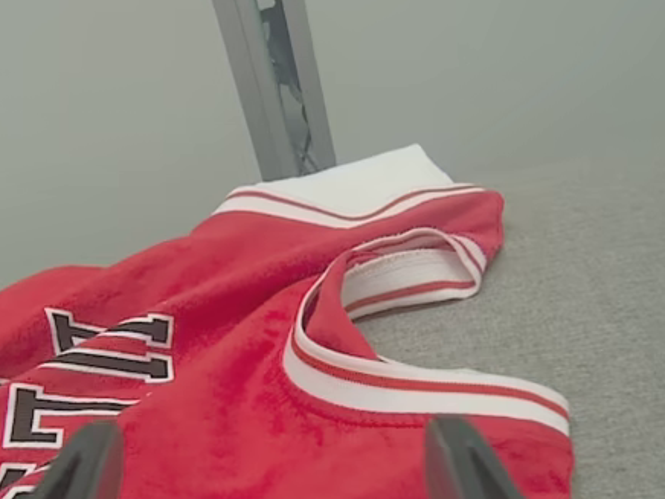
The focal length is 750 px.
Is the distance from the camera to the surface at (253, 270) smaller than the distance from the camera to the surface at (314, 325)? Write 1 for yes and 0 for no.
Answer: 0
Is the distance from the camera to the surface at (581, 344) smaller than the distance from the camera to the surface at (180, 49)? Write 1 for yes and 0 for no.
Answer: 1
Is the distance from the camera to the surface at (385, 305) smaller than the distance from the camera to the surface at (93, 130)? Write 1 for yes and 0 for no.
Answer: 1
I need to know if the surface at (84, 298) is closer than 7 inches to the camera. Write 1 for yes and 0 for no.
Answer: 0
